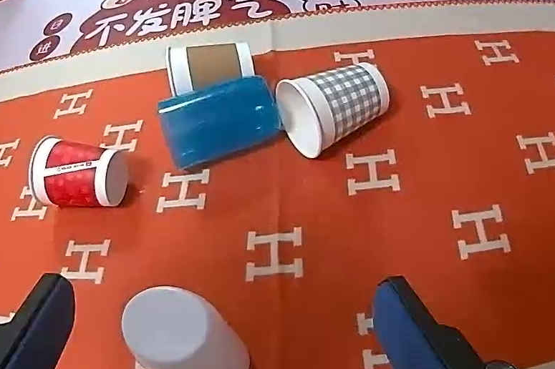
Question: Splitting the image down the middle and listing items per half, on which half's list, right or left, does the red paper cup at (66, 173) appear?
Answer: left

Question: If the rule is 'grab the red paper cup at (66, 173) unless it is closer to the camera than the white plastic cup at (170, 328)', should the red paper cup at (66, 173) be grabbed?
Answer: yes

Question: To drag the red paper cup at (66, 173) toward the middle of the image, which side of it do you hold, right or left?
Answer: right

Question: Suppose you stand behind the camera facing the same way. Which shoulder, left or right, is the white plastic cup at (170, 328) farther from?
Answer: right

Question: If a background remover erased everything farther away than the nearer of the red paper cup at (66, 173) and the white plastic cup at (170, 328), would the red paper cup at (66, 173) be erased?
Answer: yes

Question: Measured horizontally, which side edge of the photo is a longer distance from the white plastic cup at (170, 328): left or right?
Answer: right

